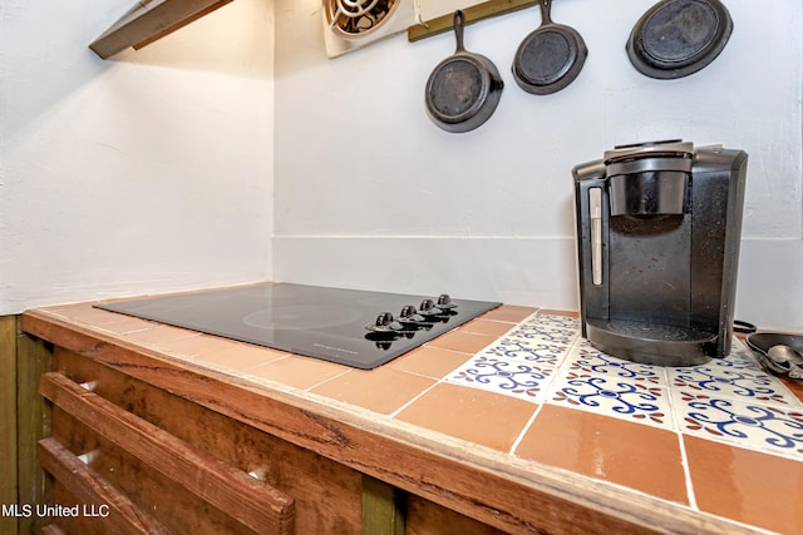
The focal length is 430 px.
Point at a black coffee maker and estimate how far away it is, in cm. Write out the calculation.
Pixel: (660, 251)
Edges: (653, 363), (668, 140)
Apparent span = √((668 - 653)² + (363 - 140)²) = 224 px
Real span ≈ 31.2 cm
Depth = focal length × real span / apparent span = 430 × 31.2 / 224 = 59.9 cm
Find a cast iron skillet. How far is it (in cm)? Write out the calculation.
Pixel: (463, 88)
Edges: (458, 132), (462, 11)
Apparent span = √((462 - 458)² + (132 - 11)²) = 121 px
Real span ≈ 26.8 cm
Depth = focal length × real span / apparent span = 430 × 26.8 / 121 = 95.2 cm
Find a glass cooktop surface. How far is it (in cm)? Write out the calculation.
Pixel: (310, 317)
Edges: (95, 306), (494, 306)
Apparent span = 494 - 95 = 399 px
Real span ≈ 71.6 cm
Depth = focal length × real span / apparent span = 430 × 71.6 / 399 = 77.2 cm
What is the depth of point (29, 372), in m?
0.871
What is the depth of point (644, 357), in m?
0.551
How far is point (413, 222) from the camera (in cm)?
107.1
